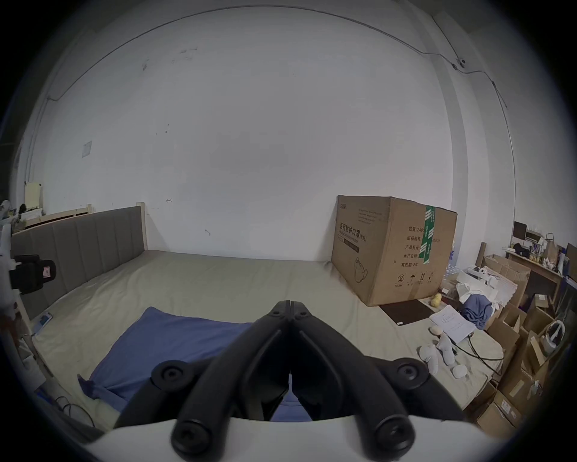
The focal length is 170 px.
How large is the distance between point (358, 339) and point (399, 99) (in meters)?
1.85

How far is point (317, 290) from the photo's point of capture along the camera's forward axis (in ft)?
2.71

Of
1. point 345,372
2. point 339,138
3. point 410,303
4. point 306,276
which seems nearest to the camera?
point 345,372

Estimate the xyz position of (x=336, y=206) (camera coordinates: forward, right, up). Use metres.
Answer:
(1.211, 0.355, 0.185)

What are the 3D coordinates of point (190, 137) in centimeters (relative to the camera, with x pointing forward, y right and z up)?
(100.9, -72.5, 69.0)

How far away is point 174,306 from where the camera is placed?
54.4cm

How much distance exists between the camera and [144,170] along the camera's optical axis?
3.302ft

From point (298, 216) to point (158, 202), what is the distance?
110.0cm

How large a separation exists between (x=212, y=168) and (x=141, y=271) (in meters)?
0.82

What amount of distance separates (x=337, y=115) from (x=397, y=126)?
573 millimetres

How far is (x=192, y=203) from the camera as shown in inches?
43.70

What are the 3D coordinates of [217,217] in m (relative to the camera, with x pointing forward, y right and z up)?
(1.150, -0.504, 0.096)

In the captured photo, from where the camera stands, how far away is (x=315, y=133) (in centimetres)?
108.8

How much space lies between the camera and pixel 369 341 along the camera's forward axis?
0.47 metres

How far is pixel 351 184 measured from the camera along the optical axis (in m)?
1.18

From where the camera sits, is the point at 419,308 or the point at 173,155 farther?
the point at 173,155

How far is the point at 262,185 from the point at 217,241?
51.8 centimetres

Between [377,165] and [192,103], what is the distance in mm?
1537

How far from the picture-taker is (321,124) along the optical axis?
107.5 centimetres

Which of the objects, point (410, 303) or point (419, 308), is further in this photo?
point (410, 303)

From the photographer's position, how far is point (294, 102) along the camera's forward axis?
102.6cm

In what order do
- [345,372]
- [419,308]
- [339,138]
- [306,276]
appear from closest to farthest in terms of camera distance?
[345,372] < [419,308] < [306,276] < [339,138]

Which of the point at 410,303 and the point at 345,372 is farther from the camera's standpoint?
the point at 410,303
